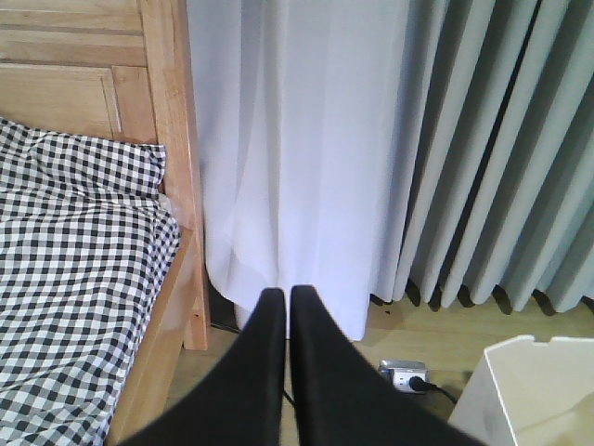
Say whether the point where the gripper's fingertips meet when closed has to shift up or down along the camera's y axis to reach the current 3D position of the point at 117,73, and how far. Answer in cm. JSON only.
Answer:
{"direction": "up", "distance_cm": 25.7}

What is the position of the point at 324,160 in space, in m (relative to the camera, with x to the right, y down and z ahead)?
(0.080, -0.092, 0.975)

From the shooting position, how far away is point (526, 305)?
1.405 meters

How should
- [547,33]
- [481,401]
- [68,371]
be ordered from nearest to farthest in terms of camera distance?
[68,371] < [481,401] < [547,33]

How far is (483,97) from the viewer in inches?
39.80

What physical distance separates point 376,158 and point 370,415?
92.3 cm

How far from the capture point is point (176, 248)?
0.891 meters

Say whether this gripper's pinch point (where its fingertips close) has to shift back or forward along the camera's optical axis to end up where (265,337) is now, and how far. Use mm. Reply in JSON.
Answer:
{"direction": "back", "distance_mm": 31}

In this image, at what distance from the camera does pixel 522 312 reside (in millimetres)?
1381

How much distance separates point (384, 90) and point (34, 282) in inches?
26.91

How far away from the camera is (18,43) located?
785mm

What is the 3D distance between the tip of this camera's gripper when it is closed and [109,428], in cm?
59.1

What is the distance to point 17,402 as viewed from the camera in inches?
19.20

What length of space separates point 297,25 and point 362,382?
81.5cm

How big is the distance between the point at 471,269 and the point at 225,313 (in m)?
0.712

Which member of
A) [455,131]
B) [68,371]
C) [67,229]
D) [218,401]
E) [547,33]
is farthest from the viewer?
[455,131]

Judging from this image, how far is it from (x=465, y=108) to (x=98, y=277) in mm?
857

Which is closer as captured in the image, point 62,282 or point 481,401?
point 62,282

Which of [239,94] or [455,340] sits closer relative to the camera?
[239,94]

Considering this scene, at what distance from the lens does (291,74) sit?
0.851 meters

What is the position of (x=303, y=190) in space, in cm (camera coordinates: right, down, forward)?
(3.5, -2.9, 98.2)

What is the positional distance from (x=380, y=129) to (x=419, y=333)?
65.5 cm

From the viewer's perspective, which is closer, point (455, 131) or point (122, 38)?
point (122, 38)

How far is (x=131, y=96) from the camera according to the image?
0.832 m

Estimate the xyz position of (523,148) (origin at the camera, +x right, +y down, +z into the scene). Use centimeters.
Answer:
(56.3, -13.2, 110.0)

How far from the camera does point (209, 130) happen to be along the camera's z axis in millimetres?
967

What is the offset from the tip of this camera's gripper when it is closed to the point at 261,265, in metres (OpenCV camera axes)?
(-0.059, 0.112, 0.937)
